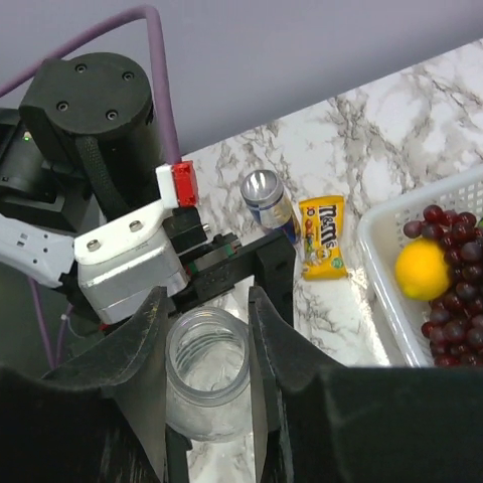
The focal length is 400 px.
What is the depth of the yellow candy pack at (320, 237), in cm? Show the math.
Physical span ≈ 5.2 cm
Opposite edges: (303, 238), (339, 236)
Span in the image = √((339 - 303)² + (238 - 236)²) = 36 px
Distance = focal length × physical span / span in the image = 400 × 5.2 / 36 = 57.8 cm
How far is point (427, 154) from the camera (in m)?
0.573
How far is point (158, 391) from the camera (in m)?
0.095
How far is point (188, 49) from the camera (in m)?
0.611
